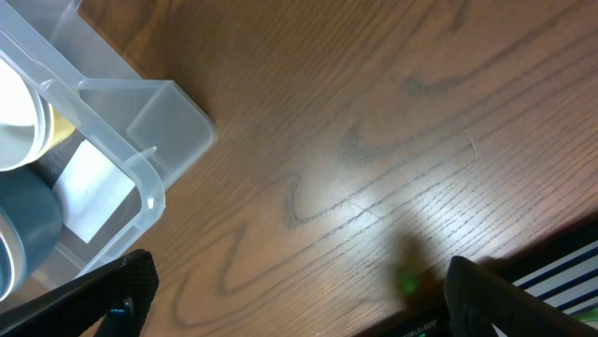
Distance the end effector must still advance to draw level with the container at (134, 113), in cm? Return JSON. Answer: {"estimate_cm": 21.8}
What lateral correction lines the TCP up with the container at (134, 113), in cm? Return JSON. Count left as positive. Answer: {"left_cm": 16.0}
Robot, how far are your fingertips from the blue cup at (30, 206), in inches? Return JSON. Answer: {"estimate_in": 13.1}
